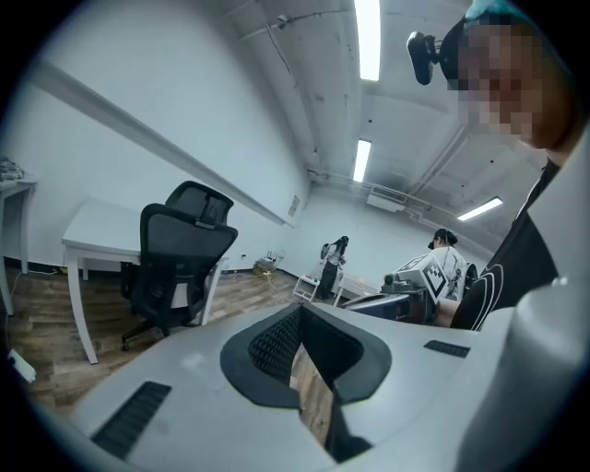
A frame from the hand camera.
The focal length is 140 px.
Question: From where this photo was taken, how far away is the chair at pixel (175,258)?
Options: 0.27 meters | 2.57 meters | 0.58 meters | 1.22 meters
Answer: 0.58 meters

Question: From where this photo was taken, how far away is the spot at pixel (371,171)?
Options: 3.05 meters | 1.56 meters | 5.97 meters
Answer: 3.05 meters

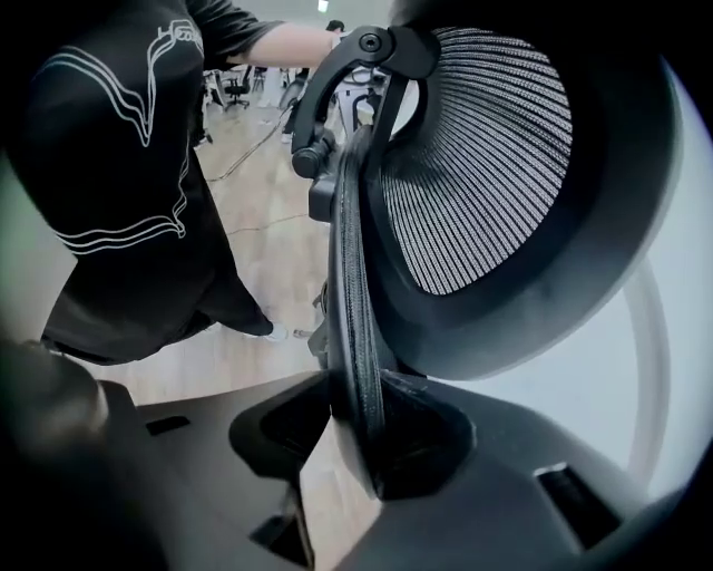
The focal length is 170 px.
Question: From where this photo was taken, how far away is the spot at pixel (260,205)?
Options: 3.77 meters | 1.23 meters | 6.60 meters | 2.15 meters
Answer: 1.23 meters

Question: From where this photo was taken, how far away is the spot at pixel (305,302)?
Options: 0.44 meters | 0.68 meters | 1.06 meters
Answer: 1.06 meters

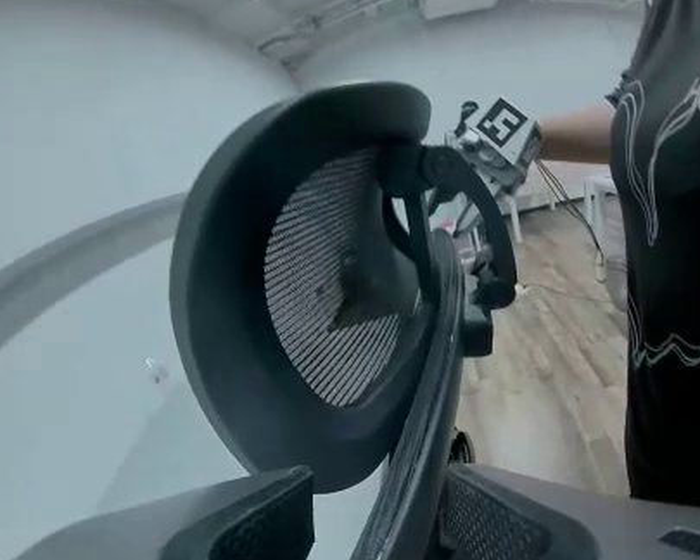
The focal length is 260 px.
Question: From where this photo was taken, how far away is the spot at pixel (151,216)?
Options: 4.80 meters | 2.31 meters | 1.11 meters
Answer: 1.11 meters

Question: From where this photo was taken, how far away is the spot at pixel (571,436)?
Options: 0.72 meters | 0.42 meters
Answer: 0.72 meters

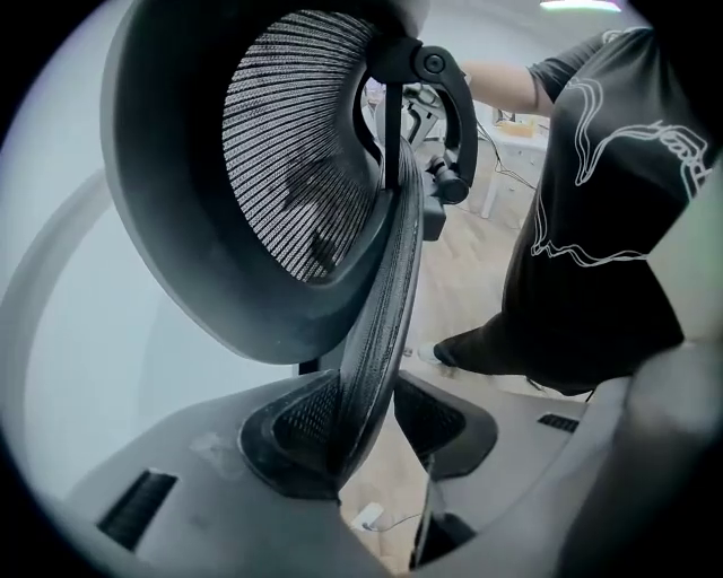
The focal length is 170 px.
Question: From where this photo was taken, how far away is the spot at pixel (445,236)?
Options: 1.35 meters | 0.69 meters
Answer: 1.35 meters

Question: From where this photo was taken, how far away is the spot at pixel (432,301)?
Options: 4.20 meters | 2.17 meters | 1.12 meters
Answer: 1.12 meters

